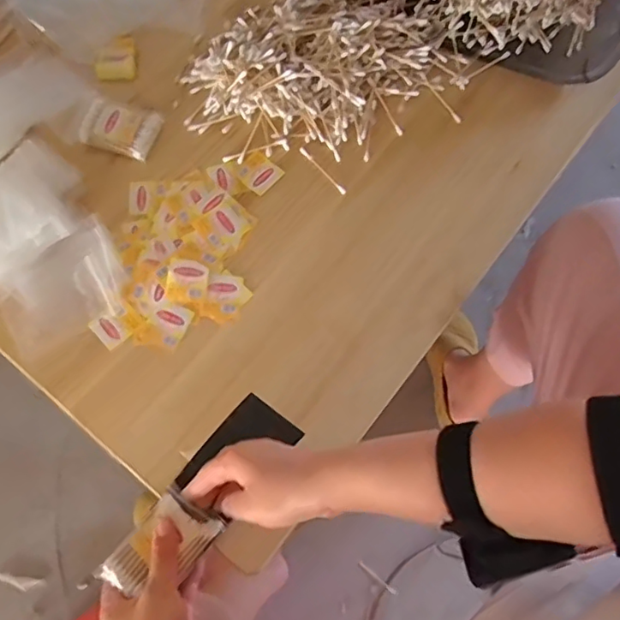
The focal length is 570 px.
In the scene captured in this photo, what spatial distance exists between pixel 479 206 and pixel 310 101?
213mm

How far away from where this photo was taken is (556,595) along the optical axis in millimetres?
370

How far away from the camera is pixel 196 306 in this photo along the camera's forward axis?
55.3cm

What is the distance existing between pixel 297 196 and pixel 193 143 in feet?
0.430

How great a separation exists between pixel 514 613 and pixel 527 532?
88mm

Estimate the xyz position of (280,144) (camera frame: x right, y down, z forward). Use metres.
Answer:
(-0.032, -0.177, 0.608)

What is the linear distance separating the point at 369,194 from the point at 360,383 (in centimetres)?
20.1

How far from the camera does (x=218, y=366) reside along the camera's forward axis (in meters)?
0.537

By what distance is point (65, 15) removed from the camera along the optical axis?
25.41 inches

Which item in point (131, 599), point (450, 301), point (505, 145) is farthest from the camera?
point (505, 145)

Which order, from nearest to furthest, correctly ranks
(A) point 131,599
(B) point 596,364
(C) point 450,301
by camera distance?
(A) point 131,599
(B) point 596,364
(C) point 450,301

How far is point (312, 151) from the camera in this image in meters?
0.610

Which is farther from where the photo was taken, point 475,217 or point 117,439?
point 475,217

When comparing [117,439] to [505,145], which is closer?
[117,439]

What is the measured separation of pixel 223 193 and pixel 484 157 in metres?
0.284

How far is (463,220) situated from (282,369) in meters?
0.246

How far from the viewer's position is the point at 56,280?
55.1cm

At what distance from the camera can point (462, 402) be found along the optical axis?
0.945m

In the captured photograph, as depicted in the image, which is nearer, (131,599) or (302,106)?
(131,599)

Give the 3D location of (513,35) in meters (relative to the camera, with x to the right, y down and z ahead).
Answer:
(0.232, -0.312, 0.649)

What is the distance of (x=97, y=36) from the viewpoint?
65.5cm

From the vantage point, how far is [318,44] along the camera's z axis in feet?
2.025

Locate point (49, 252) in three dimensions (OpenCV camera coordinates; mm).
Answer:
(-253, -56, 553)
